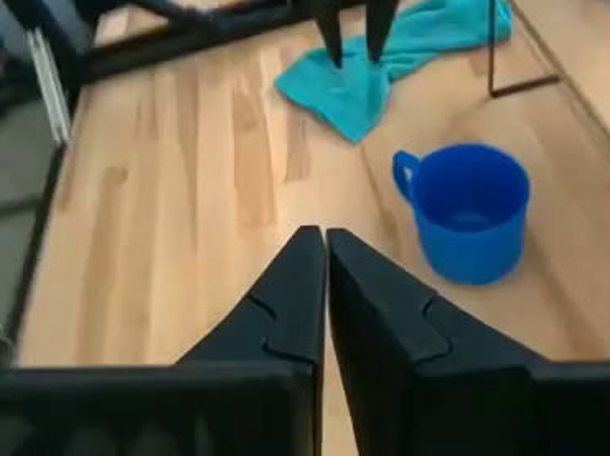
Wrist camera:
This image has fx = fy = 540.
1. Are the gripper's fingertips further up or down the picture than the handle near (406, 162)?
The gripper's fingertips are further down in the picture.
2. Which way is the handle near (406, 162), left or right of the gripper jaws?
Should be right.
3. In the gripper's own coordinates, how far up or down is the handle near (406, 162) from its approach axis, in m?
You'd move 0.106m down.
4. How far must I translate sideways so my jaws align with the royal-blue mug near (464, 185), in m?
0.140m right, approximately.
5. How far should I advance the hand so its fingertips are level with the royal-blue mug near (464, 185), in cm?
About 32.0cm along the axis.
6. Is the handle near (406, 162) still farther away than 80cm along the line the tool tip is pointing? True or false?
False.
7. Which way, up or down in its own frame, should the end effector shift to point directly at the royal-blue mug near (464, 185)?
Shift down.
